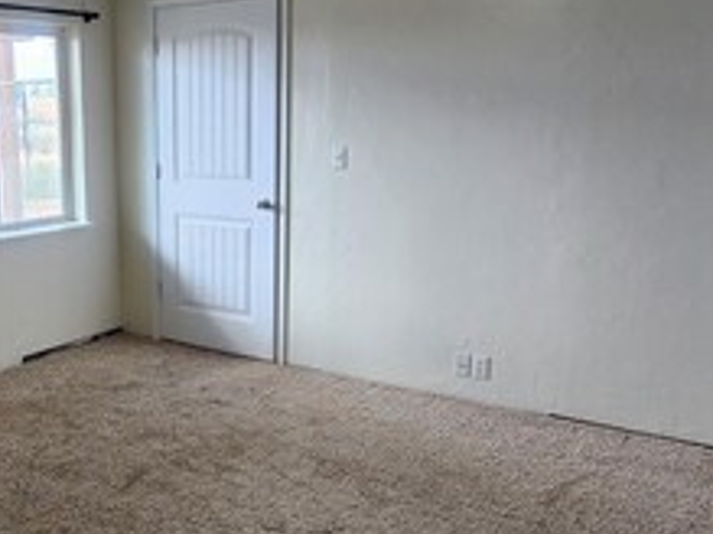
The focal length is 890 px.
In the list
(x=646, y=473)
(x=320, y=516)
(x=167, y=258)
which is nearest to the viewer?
(x=320, y=516)

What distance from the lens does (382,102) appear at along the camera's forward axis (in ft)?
14.2

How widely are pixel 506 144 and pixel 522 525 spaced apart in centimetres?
171

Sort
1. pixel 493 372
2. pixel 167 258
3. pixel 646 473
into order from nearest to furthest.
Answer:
1. pixel 646 473
2. pixel 493 372
3. pixel 167 258

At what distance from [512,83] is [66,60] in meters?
2.35

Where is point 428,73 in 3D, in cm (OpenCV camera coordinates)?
(28, -87, 421)

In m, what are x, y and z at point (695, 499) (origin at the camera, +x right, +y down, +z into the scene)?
(1.13, 0.82, 3.40)

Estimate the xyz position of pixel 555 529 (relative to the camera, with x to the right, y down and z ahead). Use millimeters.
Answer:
(614, 856, 3080)

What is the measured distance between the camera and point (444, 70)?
13.7ft

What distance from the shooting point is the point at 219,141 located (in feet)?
15.6

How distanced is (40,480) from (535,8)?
276 cm

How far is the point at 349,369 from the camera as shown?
15.2 ft

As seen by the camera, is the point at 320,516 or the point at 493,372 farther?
the point at 493,372

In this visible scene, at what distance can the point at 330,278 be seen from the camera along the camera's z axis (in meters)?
4.61

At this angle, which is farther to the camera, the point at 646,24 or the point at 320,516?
the point at 646,24

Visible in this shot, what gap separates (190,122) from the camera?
15.8 ft

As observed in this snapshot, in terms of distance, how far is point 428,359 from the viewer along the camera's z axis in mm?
4414

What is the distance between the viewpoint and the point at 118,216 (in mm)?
5179

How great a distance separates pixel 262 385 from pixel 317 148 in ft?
3.98

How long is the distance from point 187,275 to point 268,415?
4.42 ft

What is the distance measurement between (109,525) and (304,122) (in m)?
2.38

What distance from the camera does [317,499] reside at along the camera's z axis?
316 cm

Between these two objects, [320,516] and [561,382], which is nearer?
[320,516]
